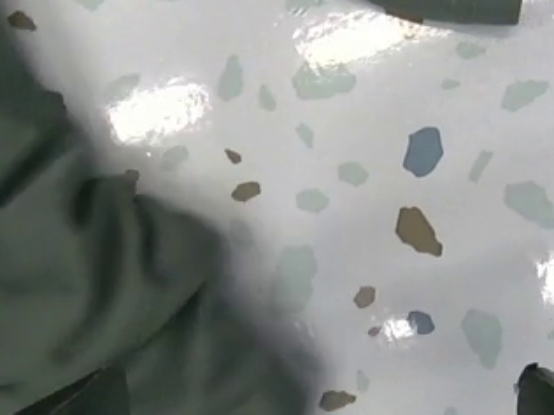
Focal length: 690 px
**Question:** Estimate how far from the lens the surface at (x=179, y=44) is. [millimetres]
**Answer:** around 237mm

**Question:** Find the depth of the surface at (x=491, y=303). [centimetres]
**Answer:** around 22.2cm

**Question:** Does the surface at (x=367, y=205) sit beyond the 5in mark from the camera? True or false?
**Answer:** true

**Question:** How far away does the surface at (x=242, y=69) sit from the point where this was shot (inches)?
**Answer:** around 9.2in

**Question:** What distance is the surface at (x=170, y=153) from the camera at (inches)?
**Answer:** around 9.5in

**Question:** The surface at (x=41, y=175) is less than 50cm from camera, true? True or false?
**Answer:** true

